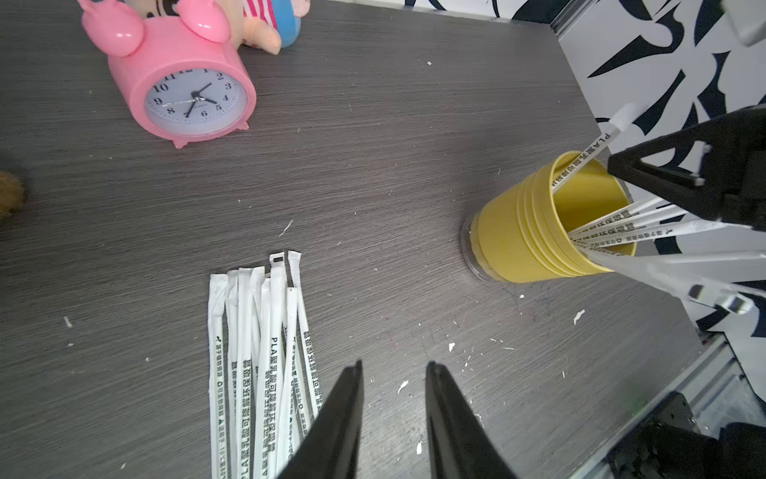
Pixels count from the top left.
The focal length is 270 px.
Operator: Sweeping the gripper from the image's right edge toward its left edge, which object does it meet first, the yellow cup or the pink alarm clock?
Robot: The yellow cup.
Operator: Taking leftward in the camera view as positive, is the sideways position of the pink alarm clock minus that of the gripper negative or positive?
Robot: Positive.
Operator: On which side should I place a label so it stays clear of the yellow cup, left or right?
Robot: Left.
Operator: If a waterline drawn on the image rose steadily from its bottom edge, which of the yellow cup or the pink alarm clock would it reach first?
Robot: The yellow cup.
